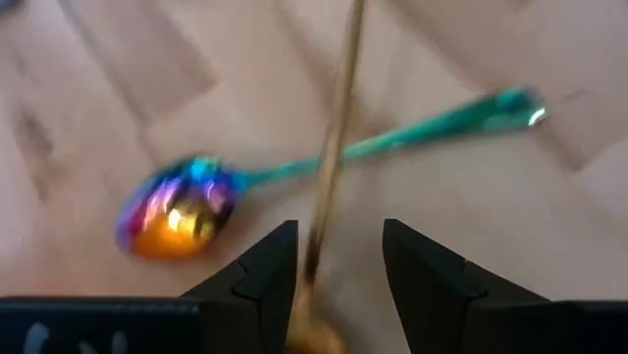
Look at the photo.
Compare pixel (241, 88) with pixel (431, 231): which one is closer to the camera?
pixel (431, 231)
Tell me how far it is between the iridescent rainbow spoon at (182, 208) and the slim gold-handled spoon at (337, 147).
~5.7 cm
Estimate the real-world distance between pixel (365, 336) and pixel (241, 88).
~10.3 cm
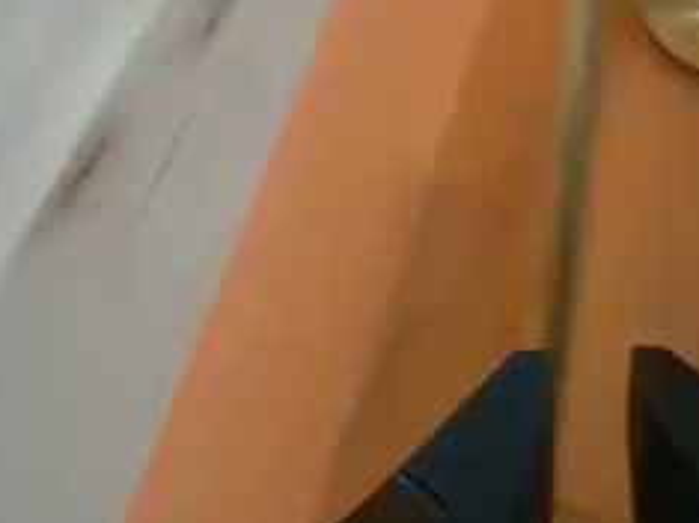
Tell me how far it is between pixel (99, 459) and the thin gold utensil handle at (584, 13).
~11.5 cm
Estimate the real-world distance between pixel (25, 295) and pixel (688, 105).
~12.2 cm
